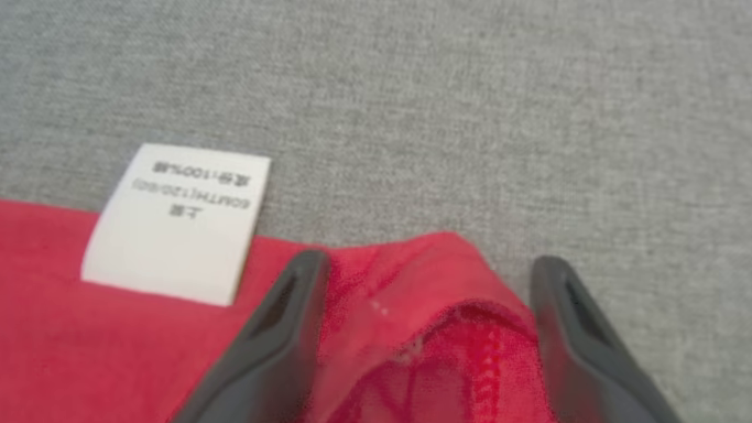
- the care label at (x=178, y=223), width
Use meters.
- 0.029 m.
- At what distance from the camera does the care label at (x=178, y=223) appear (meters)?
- 0.099 m.
